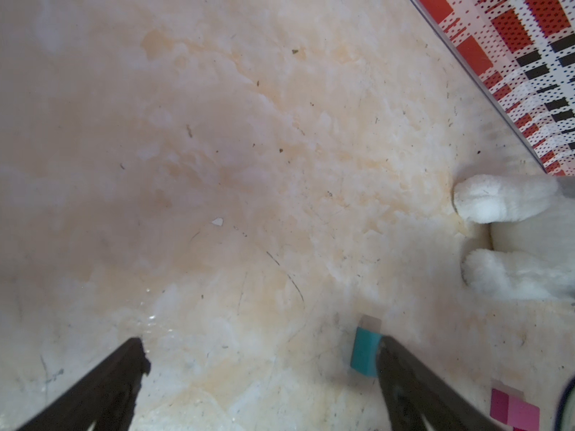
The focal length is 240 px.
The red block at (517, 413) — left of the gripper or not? nope
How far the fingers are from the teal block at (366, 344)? 0.141 meters
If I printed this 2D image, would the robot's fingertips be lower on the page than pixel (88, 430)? nope
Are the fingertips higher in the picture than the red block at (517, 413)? yep
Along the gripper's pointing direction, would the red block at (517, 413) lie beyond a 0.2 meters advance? nope
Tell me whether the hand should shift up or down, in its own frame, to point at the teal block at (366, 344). down
